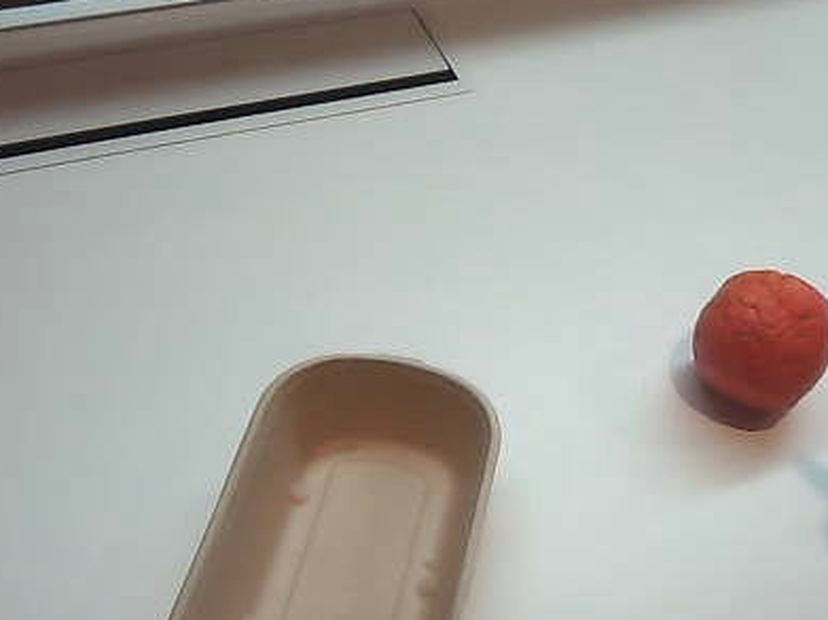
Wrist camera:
What's the actual width across the wrinkled red-orange ball at (763, 339)?
Around 6.7 centimetres.
Depth reading at the wrinkled red-orange ball at (763, 339)?
Around 48.5 centimetres.
how far away is the beige oblong pulp-paper lunchbox at (320, 593) from the camera in this shot
Around 44.5 centimetres.
